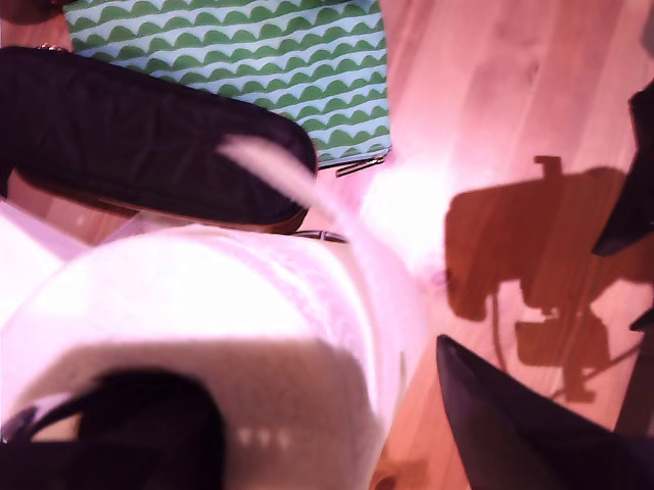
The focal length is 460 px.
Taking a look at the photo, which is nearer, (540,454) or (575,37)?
(540,454)

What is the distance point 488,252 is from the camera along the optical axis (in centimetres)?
35.1

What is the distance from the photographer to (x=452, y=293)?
34.9cm

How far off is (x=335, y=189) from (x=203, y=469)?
0.937 feet

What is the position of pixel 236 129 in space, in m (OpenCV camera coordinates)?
(-0.064, -0.079, 0.302)

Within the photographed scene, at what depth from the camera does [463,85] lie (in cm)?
36.3

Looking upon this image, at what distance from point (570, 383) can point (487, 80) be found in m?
0.238

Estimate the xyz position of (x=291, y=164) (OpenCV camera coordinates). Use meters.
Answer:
(-0.028, -0.057, 0.307)

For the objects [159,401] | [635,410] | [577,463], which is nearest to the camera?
[577,463]

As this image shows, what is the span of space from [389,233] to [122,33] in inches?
9.33

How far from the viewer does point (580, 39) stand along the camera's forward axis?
1.192ft

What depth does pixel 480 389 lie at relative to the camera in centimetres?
9.8

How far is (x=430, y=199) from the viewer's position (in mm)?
356

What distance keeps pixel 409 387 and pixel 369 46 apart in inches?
10.00

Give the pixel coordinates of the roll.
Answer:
(225,305)

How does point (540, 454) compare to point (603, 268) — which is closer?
point (540, 454)

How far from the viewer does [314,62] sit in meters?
0.347

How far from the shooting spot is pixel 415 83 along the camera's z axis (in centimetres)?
36.4
